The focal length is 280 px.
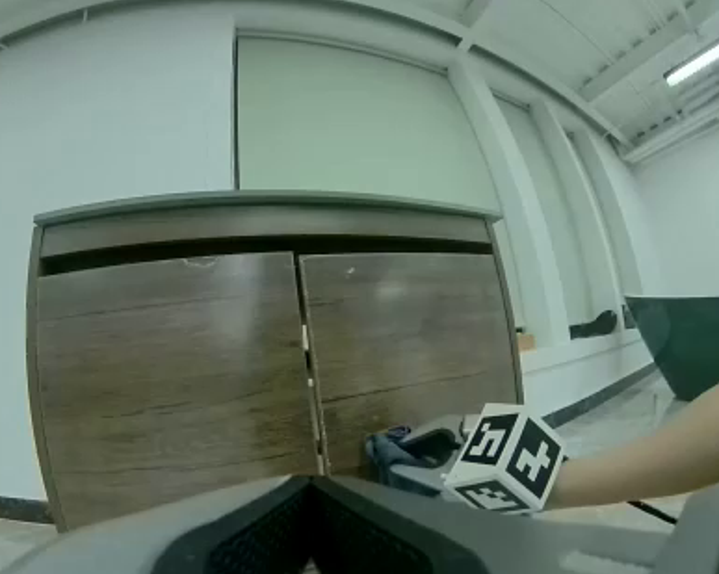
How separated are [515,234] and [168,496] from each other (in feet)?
6.210

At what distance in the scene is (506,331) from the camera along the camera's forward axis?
19.11 inches

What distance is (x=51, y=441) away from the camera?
6.84 inches

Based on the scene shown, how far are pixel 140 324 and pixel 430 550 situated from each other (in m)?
0.356

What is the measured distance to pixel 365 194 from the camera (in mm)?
429

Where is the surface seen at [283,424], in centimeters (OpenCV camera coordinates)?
(-9.0, 16.9, 30.5)

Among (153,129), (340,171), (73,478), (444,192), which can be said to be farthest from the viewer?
(444,192)

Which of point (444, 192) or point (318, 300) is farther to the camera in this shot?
point (444, 192)

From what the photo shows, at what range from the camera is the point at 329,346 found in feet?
1.166

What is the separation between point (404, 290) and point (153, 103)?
1.279 metres

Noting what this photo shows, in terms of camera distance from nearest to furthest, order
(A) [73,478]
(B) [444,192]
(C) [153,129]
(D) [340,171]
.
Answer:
(A) [73,478], (C) [153,129], (D) [340,171], (B) [444,192]

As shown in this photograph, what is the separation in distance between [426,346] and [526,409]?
0.207 meters

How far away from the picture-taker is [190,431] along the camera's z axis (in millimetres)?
257

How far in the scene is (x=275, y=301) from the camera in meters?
0.345

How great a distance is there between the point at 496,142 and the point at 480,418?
1950mm

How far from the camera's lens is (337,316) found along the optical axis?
370mm

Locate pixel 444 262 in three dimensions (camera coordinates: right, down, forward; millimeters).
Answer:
(140, -41, 467)

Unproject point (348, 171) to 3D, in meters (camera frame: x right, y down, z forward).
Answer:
(-0.041, -0.554, 1.338)

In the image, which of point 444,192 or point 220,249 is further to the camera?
point 444,192

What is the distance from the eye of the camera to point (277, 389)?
0.315 m

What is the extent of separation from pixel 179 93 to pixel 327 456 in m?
1.424

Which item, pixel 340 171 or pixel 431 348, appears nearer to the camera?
pixel 431 348

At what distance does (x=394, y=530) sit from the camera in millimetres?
59
